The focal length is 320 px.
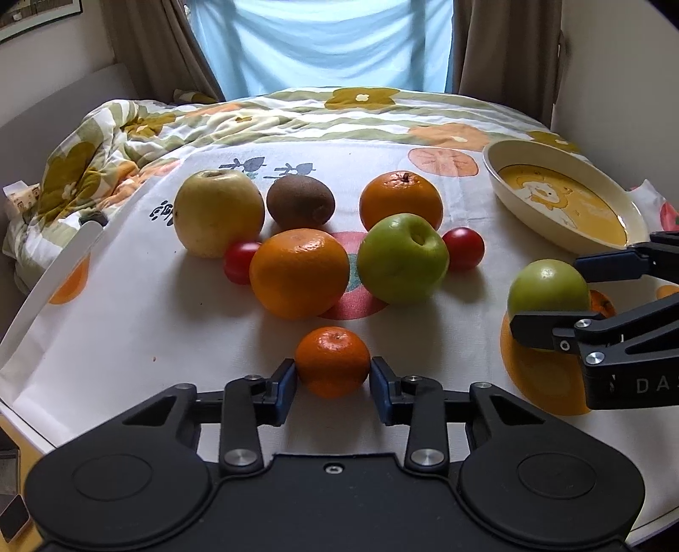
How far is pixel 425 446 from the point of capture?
2.59 inches

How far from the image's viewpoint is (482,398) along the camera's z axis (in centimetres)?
8.7

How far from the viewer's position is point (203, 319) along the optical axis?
0.197m

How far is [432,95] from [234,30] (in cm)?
105.4

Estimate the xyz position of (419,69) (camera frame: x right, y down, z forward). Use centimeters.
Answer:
(42.0, -111.3, 123.6)

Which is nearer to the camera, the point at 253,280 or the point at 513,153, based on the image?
the point at 253,280

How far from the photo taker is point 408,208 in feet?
0.656

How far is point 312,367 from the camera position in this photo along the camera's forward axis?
144 millimetres

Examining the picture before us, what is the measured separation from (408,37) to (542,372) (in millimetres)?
1613

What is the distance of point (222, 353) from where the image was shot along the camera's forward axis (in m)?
0.179

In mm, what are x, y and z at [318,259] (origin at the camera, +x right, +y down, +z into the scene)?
(-9, -19, 169)

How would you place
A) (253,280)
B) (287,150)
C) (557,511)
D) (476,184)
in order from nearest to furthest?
(557,511)
(253,280)
(476,184)
(287,150)

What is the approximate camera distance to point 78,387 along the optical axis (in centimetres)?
16.1

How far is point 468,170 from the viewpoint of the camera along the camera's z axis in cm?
30.7

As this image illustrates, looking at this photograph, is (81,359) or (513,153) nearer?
(81,359)

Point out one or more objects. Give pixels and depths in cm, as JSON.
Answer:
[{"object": "mandarin", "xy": [332, 361], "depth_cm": 14.3}, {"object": "bowl", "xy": [565, 200], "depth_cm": 26.1}]

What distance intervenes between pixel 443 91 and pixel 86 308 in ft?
5.527

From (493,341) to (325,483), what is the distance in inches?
6.03
